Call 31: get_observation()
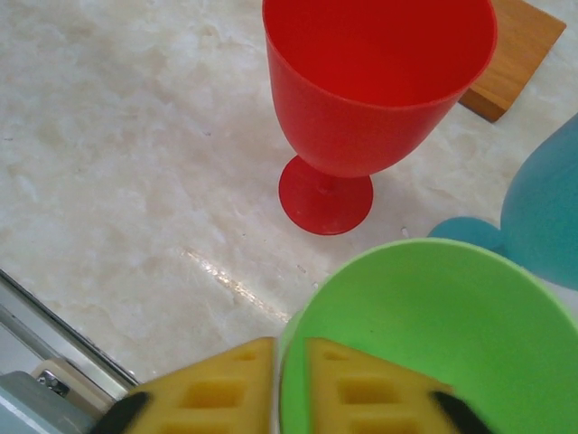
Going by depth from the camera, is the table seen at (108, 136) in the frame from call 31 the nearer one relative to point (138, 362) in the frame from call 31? no
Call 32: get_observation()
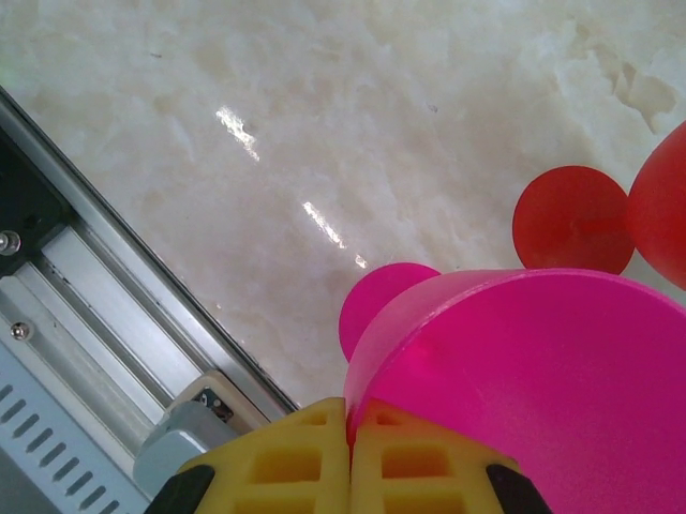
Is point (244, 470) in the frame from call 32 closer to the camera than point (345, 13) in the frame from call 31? yes
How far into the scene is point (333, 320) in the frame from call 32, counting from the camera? roughly 9.5 inches
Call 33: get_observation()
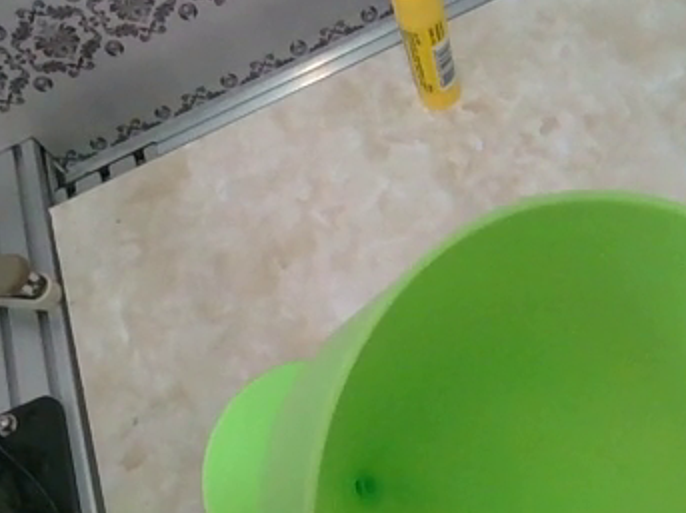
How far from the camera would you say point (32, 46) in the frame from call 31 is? roughly 12.6 inches
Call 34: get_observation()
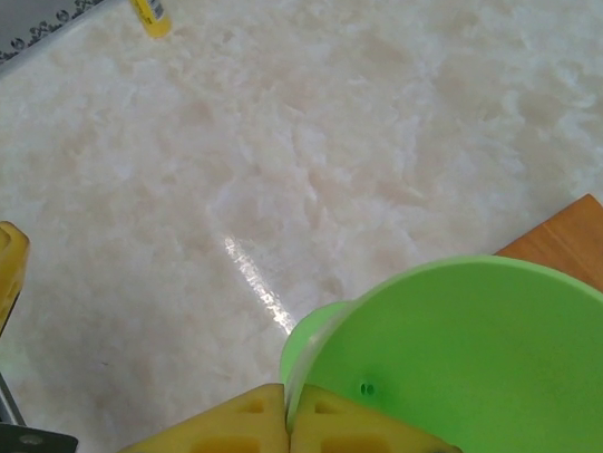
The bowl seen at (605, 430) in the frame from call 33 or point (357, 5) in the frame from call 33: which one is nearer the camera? the bowl seen at (605, 430) in the frame from call 33
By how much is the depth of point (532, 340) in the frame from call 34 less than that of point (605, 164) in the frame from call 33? 14.2 inches
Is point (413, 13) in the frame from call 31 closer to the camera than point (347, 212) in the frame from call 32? yes
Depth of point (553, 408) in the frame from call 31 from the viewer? roughly 3.9 inches
